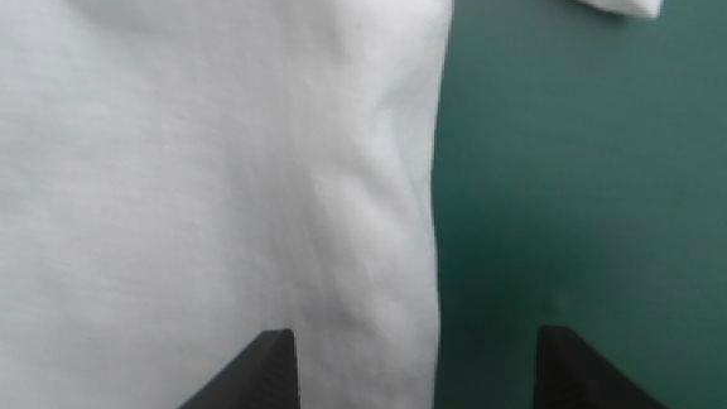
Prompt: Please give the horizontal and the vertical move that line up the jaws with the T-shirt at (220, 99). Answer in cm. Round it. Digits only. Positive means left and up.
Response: [4, 5]

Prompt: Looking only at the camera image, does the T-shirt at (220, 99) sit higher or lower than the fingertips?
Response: higher

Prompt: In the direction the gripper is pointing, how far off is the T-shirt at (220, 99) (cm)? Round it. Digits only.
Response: 3

